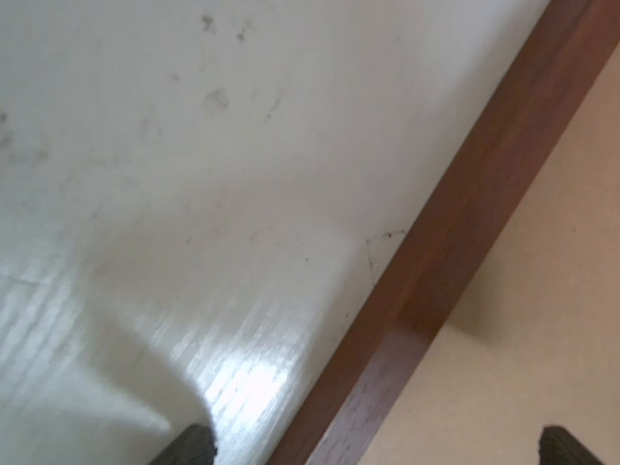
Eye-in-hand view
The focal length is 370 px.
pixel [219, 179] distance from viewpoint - 86 millimeters
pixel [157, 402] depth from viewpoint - 97 millimeters
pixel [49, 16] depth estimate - 74 millimeters
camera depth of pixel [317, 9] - 81 millimeters
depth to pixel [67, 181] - 81 millimeters
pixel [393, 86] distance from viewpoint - 88 millimeters
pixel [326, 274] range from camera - 97 millimeters
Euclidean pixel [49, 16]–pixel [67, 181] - 27 millimeters
